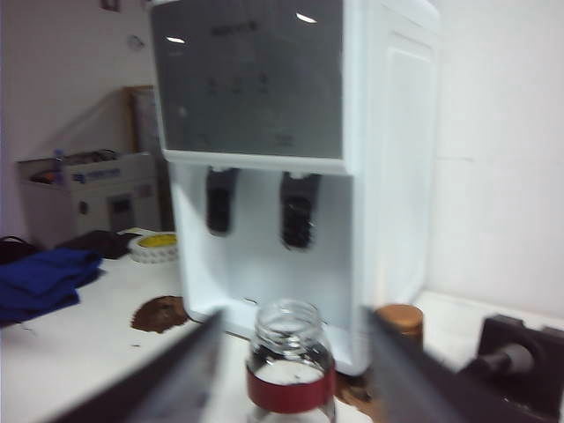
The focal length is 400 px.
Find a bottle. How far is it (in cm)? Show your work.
Location: (291, 365)
Opposite edges: (247, 360), (333, 360)
Size in pixels = 333 − 247 = 86 px
True size ≈ 6.1 cm
Distance = focal length × true size / size in pixels = 400 × 6.1 / 86 = 28.4 cm
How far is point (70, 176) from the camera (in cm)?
166.8
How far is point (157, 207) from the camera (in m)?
2.013
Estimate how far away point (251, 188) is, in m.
0.465
